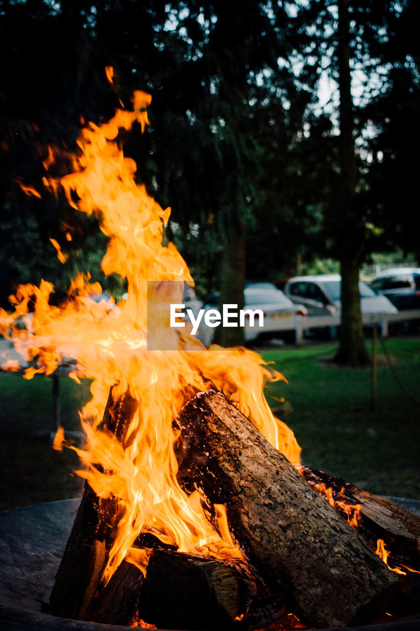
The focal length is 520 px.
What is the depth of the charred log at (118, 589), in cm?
189.2
